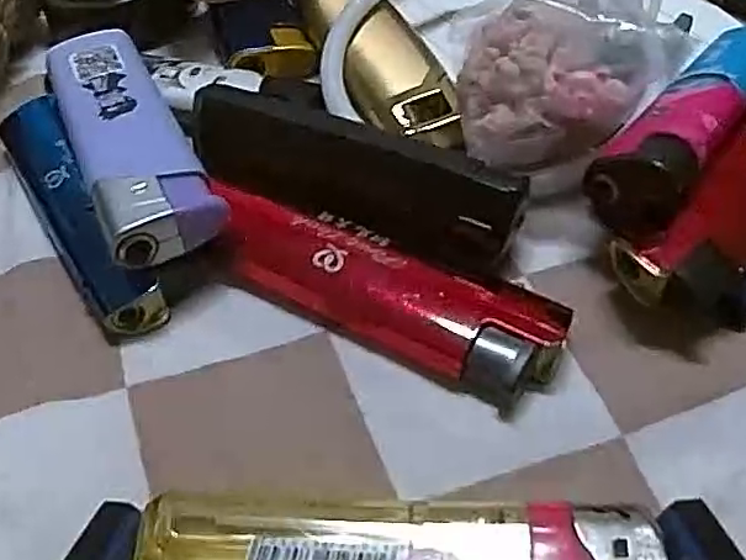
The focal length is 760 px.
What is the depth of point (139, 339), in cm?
13.8
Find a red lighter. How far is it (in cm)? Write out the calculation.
Location: (488, 338)
Opposite edges: (355, 336), (394, 250)
Span in pixels = √((394 - 355)² + (336 - 250)²) = 94 px
True span ≈ 1.7 cm
Depth = focal length × true span / span in pixels = 760 × 1.7 / 94 = 13.7 cm
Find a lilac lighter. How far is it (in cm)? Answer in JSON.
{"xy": [159, 210], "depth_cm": 13.3}
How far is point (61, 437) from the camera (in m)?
0.126
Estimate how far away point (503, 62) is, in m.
0.145
